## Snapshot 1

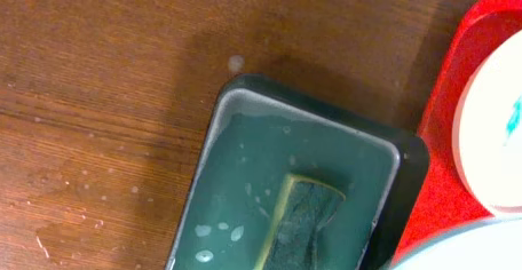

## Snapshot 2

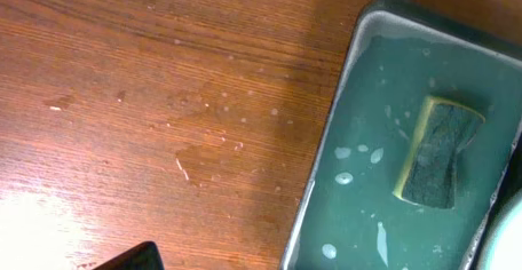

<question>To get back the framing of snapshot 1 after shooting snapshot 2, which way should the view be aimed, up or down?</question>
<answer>Up</answer>
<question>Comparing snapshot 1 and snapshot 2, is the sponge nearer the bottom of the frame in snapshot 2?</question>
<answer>No</answer>
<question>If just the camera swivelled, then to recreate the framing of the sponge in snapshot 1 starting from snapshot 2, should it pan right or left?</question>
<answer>Right</answer>
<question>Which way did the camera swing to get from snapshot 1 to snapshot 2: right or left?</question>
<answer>Left</answer>
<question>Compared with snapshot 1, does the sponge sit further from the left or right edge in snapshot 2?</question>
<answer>Left</answer>
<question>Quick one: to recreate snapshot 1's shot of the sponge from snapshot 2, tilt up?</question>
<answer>Yes</answer>
